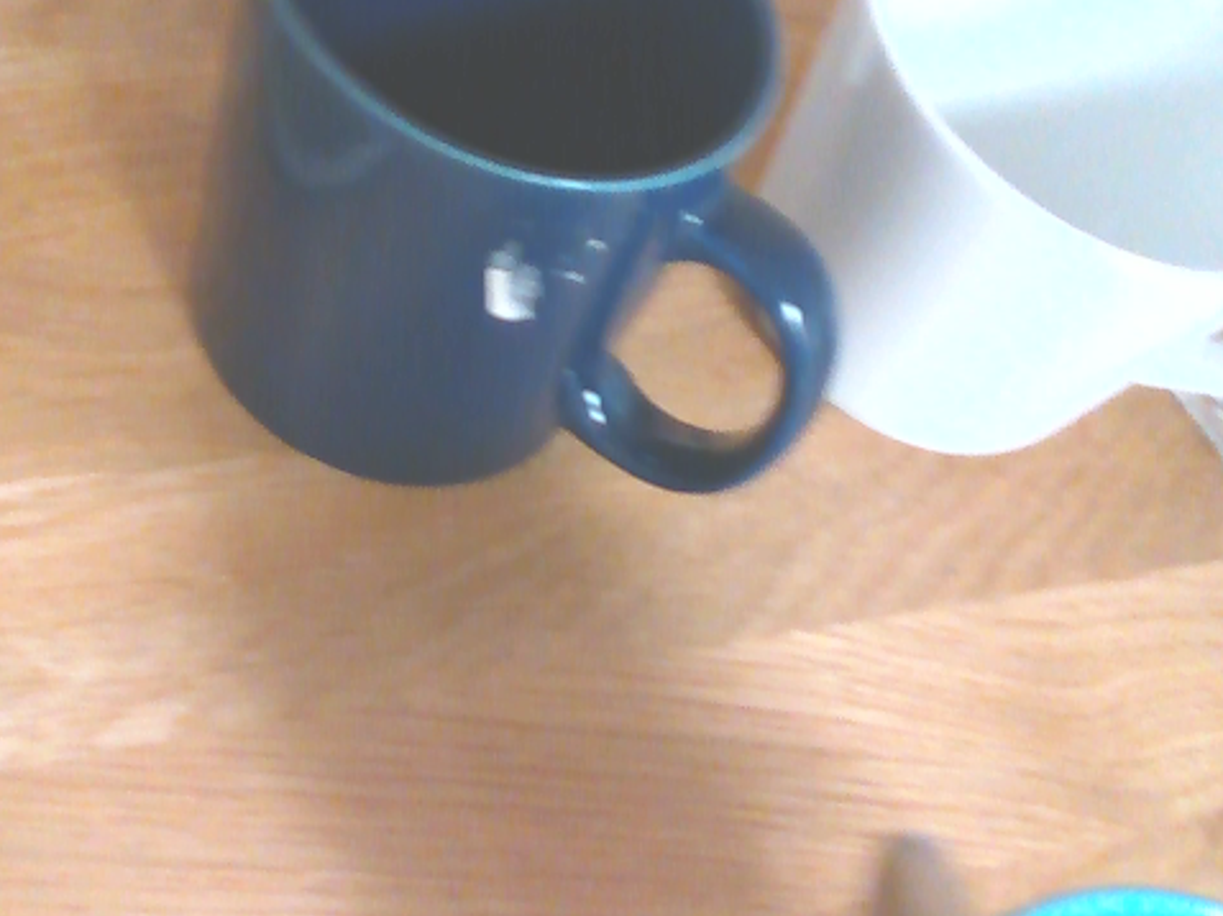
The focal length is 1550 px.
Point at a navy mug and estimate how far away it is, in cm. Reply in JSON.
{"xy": [459, 172], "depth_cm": 23.2}
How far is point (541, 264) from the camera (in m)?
0.252
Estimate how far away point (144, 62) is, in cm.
34.8
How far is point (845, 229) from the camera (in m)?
0.326
